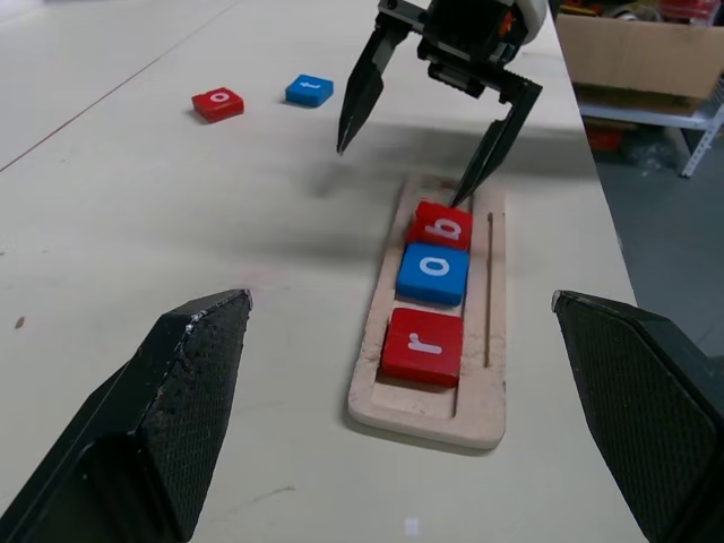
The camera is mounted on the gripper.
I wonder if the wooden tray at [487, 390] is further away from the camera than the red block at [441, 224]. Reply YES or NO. NO
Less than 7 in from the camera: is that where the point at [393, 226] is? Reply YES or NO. NO
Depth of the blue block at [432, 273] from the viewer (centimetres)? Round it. Maybe 23 cm.
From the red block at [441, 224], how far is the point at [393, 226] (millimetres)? Estimated: 34 mm.
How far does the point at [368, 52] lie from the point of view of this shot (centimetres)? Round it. Close to 26 cm.
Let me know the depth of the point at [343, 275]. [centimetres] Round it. Depth: 25 cm.
